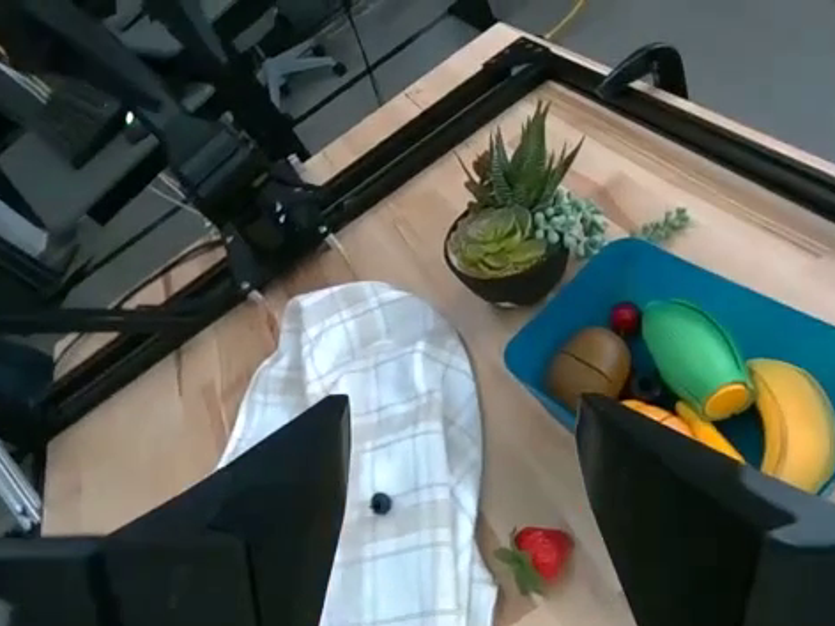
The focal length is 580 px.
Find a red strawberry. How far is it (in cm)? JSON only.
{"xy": [536, 556], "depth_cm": 33.4}
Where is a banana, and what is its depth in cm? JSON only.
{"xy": [796, 409], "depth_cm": 31.4}
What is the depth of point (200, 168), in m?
0.537
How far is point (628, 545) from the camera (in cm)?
8.6
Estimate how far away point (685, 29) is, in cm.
201.6
